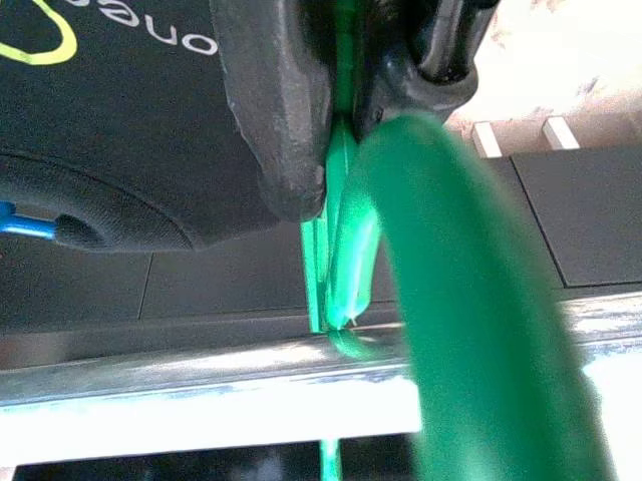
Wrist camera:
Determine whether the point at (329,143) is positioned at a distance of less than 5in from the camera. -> yep
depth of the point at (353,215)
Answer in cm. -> It's 6.2cm away.
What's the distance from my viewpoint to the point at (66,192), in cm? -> Approximately 16.5cm.
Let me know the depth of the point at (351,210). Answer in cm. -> I'd estimate 6.2cm.
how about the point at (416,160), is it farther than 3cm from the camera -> yep
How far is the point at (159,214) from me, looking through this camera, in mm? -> Close to 187mm.
